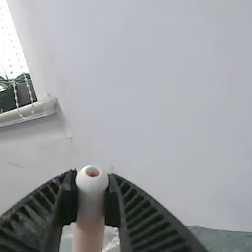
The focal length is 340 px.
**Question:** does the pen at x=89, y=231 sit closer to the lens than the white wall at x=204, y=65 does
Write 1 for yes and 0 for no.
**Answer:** 1

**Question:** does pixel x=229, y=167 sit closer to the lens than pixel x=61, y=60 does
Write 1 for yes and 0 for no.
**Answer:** 1

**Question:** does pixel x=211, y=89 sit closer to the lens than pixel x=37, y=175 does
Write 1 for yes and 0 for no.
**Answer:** 1

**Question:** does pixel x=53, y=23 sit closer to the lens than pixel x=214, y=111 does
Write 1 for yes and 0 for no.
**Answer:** 0

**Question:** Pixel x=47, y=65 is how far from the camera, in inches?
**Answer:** 29.8 in.

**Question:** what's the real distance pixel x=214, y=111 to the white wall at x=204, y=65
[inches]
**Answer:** 2.9 in.

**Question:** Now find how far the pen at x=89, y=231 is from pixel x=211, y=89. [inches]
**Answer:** 17.2 in.

